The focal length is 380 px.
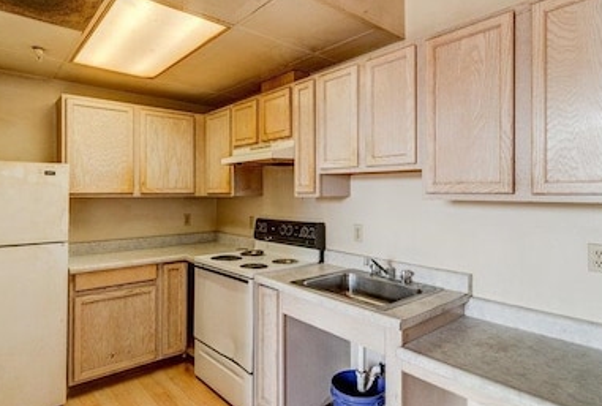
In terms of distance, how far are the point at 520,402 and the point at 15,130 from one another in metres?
3.67

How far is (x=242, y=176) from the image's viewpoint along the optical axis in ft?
11.1

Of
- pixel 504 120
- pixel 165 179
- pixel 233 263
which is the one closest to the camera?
pixel 504 120

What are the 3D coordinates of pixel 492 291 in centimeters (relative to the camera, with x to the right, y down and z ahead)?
(95, 44, 189)

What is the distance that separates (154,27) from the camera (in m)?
2.26

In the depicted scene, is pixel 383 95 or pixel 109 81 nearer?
pixel 383 95

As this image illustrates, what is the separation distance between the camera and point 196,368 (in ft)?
9.60

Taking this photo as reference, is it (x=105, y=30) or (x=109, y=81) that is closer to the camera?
(x=105, y=30)

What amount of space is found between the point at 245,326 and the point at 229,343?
9.8 inches

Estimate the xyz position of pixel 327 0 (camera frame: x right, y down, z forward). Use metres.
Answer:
(0.13, -1.01, 1.88)

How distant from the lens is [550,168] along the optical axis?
56.2 inches

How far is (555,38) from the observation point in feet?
4.62

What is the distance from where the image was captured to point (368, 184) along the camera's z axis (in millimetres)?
2524

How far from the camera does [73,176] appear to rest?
2.86 meters

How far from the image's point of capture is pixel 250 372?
7.83 ft

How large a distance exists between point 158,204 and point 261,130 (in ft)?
4.81

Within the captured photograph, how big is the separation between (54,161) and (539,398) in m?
3.57

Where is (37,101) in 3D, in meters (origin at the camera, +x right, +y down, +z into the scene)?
(-2.18, -0.83, 3.07)

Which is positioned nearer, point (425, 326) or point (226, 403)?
point (425, 326)

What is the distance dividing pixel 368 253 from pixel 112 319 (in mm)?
1976

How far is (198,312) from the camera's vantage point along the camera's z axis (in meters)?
2.90

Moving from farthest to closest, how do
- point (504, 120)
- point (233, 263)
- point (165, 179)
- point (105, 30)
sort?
point (165, 179) > point (233, 263) > point (105, 30) > point (504, 120)

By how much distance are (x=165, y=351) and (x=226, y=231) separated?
131 cm
